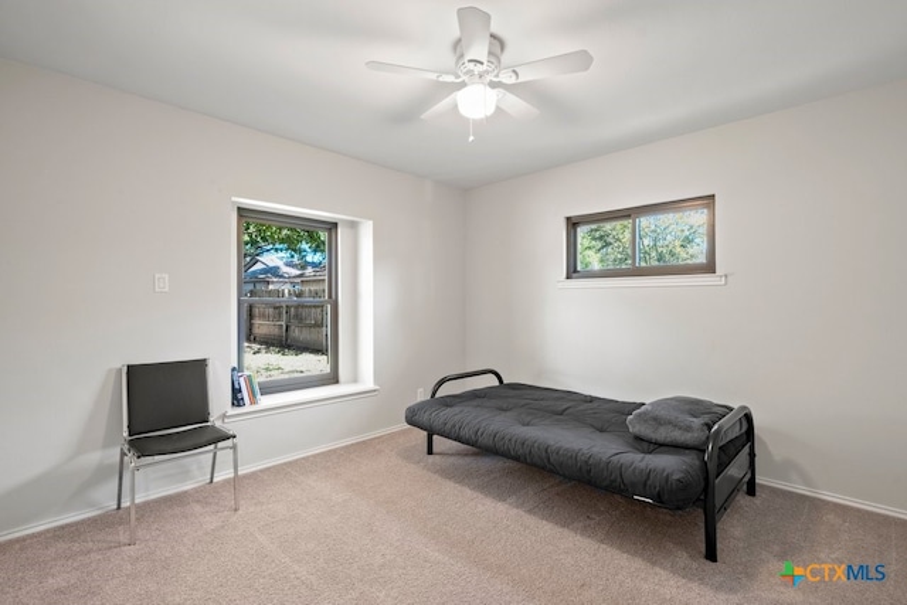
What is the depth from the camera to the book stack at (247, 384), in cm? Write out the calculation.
Opposite edges: (237, 367), (237, 407)
True size across the view ≈ 28.7 cm
Size in the image = 407 − 367 = 40 px
Focal length ≈ 440 px
Depth = focal length × true size ÷ size in the image = 440 × 28.7 ÷ 40 = 315.7 cm
